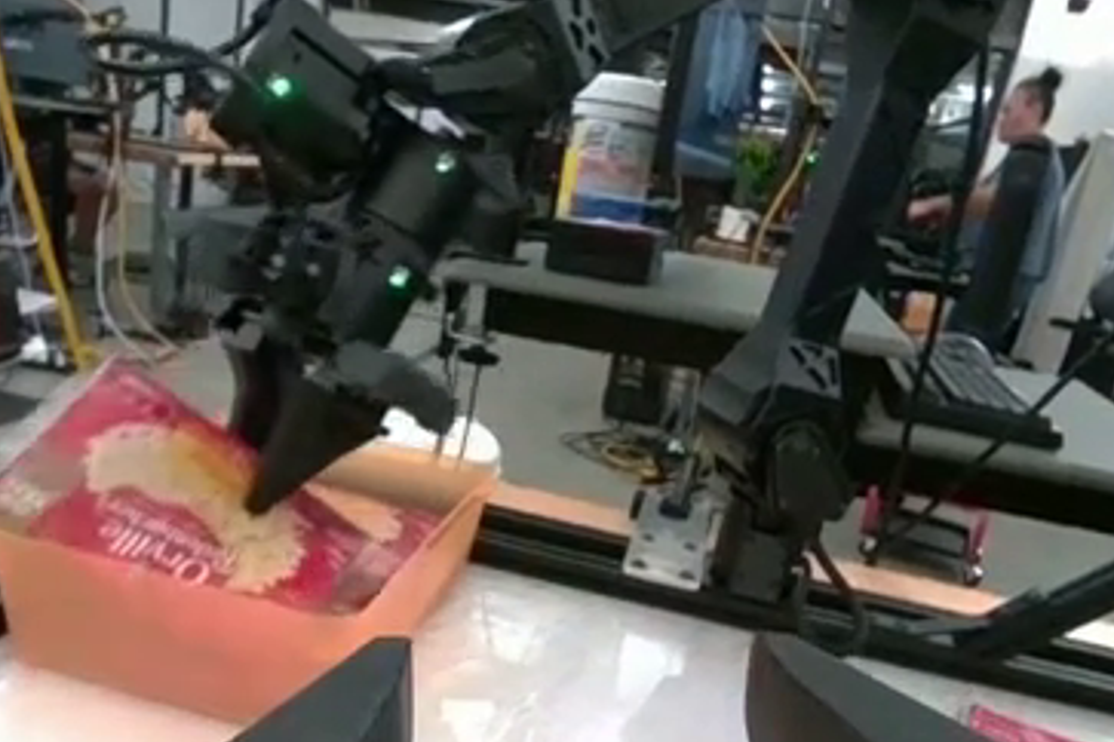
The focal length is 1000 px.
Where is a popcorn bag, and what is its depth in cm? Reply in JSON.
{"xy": [188, 602], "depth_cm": 42.8}
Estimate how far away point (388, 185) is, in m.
0.486
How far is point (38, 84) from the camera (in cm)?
424.8
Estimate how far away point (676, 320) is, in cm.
95.7
